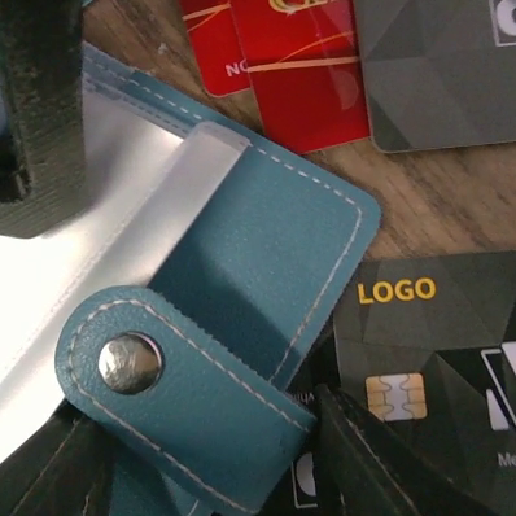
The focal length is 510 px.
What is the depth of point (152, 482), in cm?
9.2
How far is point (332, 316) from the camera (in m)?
0.101
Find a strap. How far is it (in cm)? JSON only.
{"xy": [211, 425], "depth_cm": 8.0}
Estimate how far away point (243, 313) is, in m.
0.096
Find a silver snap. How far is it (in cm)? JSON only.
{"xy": [131, 355], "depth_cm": 7.8}
